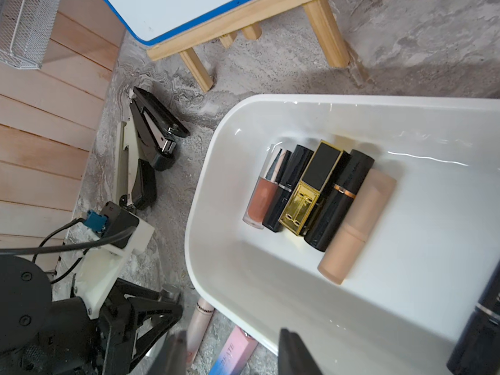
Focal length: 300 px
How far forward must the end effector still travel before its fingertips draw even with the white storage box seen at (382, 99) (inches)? 4.7 inches.
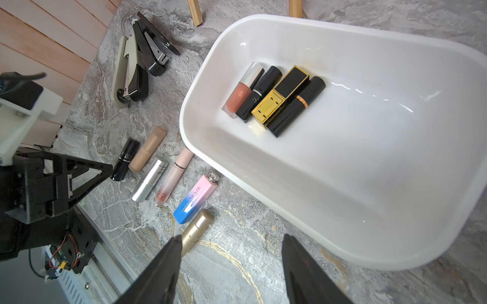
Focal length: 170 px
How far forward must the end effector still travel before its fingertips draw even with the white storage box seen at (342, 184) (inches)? 3.3 inches.
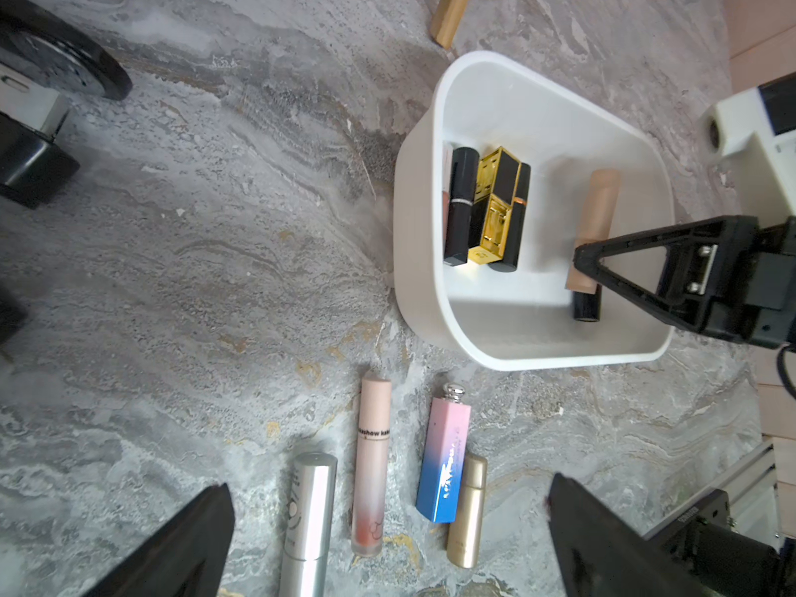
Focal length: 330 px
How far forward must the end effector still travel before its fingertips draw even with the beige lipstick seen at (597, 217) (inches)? 7.5 inches.
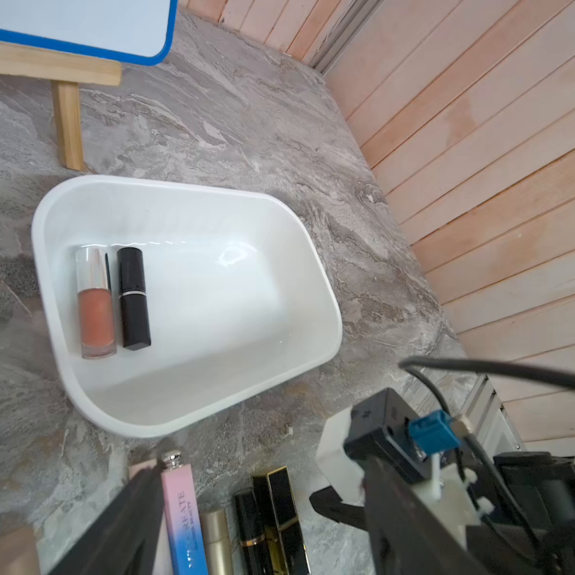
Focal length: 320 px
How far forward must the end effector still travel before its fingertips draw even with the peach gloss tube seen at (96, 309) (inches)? 5.2 inches.
